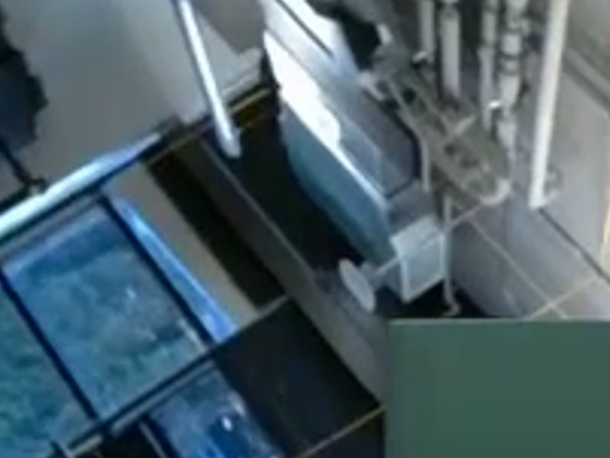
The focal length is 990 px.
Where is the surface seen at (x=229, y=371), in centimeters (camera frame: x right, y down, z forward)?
(-39.2, 76.2, 524.7)

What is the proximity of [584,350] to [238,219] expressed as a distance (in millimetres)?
5501

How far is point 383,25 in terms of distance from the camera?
15.158 ft

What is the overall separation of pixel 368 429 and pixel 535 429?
5.12m

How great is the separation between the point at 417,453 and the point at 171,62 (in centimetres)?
539.7

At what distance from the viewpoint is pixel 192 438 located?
5.08 metres

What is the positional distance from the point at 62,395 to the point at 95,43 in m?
1.80

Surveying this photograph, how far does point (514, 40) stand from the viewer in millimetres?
3836

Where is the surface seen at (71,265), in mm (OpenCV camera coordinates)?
(-1260, 216, 5580)

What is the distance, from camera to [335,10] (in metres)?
4.50

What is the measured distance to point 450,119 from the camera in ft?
14.96

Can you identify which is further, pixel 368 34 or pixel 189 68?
pixel 189 68

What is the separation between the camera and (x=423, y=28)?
172.41 inches

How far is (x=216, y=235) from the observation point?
18.210ft

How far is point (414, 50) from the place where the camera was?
15.221 feet

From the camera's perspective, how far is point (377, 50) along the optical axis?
4.61m

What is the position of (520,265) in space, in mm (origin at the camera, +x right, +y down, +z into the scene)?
(1093, 184, 4911)

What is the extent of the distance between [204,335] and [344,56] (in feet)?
5.62

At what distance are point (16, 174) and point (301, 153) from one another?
57.50 inches
